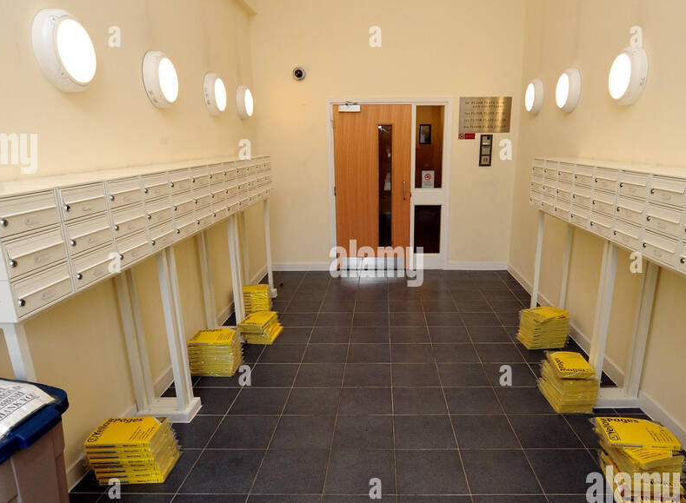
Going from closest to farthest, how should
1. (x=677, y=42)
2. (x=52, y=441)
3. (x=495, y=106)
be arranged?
(x=52, y=441), (x=677, y=42), (x=495, y=106)

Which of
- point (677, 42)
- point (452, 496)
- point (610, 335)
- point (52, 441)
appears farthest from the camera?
point (610, 335)

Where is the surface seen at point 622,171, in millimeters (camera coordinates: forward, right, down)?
(2697, 1577, -438)

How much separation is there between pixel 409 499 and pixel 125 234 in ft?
6.08

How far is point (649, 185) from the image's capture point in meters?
2.40

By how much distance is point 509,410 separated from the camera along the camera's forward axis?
3011mm

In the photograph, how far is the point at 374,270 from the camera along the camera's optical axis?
665 cm

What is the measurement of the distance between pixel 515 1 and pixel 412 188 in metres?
2.42

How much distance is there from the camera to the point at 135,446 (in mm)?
2450

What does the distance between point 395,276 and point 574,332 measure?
267cm

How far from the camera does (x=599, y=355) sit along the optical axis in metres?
3.06

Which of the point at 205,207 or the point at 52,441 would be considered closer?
the point at 52,441

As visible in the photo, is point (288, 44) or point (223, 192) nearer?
point (223, 192)

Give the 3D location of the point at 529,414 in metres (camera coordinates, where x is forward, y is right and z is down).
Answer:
(2.96, 1.20, 1.05)

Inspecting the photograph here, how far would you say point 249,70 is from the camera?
617cm

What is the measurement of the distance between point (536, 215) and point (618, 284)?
1992mm

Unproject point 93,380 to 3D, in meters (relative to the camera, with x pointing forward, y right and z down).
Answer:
(2.71, -1.35, 0.72)

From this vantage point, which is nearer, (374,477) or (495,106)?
(374,477)

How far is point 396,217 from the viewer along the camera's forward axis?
6.57m

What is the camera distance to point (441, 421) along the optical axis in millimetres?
2924

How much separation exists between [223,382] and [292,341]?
0.84 m

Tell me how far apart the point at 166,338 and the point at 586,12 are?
4.16m

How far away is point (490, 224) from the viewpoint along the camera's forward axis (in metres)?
6.38
